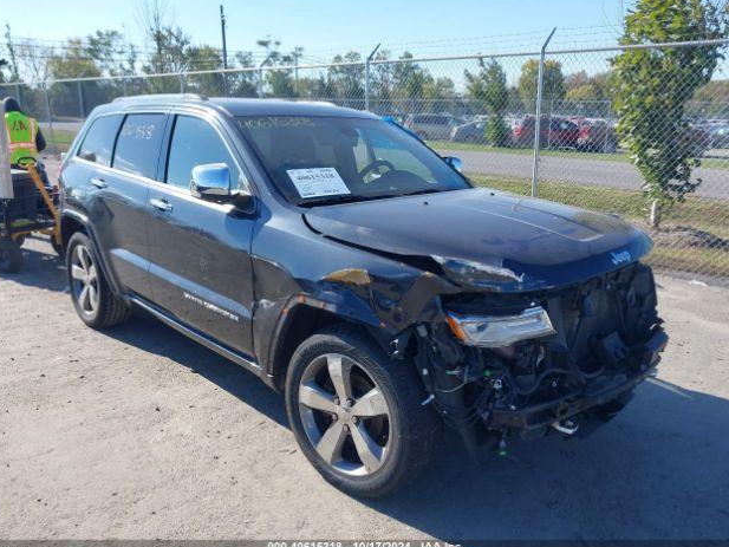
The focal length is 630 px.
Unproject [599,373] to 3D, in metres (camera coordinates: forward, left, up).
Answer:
(2.99, -1.12, -0.48)

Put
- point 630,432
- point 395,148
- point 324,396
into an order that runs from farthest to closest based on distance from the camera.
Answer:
point 395,148, point 630,432, point 324,396

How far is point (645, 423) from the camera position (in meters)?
3.88

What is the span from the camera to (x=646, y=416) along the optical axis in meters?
3.97

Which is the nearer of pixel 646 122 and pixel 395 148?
pixel 395 148

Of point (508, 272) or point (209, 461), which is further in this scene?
point (209, 461)

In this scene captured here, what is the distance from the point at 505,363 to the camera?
2.68 meters

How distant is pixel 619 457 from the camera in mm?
3508

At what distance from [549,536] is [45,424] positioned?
2.98 m

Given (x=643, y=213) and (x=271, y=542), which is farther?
(x=643, y=213)

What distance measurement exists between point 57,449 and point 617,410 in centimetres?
310

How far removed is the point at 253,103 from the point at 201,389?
1975 millimetres

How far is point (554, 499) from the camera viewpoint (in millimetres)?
3142

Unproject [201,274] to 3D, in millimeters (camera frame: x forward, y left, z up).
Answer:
(3839, 996, -7)

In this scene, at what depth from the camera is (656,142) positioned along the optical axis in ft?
26.9

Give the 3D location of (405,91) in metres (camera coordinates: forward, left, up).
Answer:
(10.70, -0.71, 3.11)

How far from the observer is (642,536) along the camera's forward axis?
2.86 m

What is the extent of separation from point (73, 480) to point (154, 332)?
2.21 m

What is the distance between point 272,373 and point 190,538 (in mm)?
919

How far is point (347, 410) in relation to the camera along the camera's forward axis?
304cm

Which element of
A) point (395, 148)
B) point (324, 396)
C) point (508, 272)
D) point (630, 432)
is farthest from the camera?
point (395, 148)

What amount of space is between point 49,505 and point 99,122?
334 centimetres

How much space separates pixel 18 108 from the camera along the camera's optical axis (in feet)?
26.1
